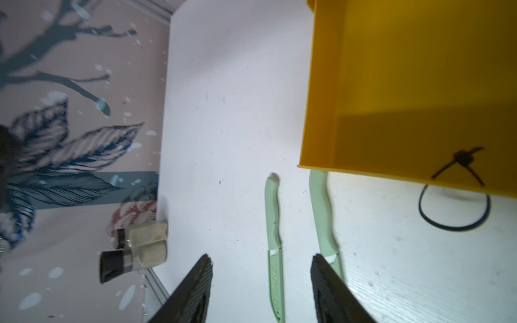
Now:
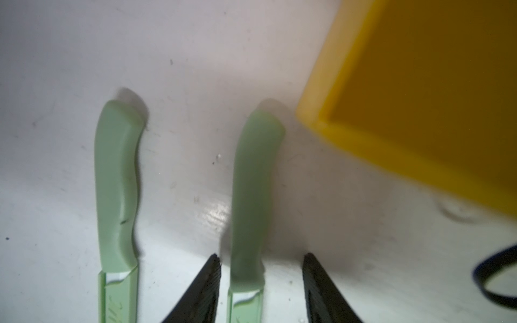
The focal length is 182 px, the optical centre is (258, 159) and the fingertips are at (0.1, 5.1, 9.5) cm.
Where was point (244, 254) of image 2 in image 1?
[322, 233]
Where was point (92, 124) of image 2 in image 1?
[263, 187]
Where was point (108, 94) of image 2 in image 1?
[267, 175]
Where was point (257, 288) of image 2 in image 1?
[334, 253]
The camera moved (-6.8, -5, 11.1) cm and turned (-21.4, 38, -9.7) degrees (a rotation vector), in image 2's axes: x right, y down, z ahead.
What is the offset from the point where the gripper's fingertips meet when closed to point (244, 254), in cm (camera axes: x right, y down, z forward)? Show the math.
In image 1: (322, 233)
Lens distortion: small
With the camera's turn undone = (322, 233) rotated by (21.4, -38, 9.7) degrees = (189, 158)
Disparity in y = 158 − 254 = -96 px
Pixels from centre = 158 − 159 = -1 px
Depth = (focal length × move down − pixels from centre × move ahead) ÷ disparity = (182 × (-5) − (-1) × 11.1) ÷ (-96) = (-910 − (-11.1)) ÷ (-96) = -898.9 ÷ (-96) = 9.4 cm
Right of the camera ≈ -0.8 cm
Down from the camera ≈ 4.6 cm
Offset = (right, down, depth) − fingertips = (-0.8, 4.6, 9.4) − (0.1, 5.1, 9.5) = (-0.9, -0.5, -0.1) cm
Between the fingers? yes
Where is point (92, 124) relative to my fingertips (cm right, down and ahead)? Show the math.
In image 1: (263, 187)
Lens distortion: small
With the camera's turn undone = (263, 187) rotated by (21.4, -38, 9.7) degrees = (122, 102)
Disparity in x = 122 − 92 = 30 px
Pixels from centre = 122 − 258 = -136 px
Depth = (focal length × move right − pixels from centre × move ahead) ÷ disparity = (182 × (-6.8) − (-136) × 11.1) ÷ 30 = (-1237.6 − (-1509.6)) ÷ 30 = 272 ÷ 30 = 9.1 cm
Right of the camera ≈ -8.4 cm
Down from the camera ≈ -1.6 cm
Offset = (right, down, depth) − fingertips = (-8.4, -1.6, 9.1) − (0.1, 5.1, 9.5) = (-8.5, -6.7, -0.4) cm
Between the fingers? no
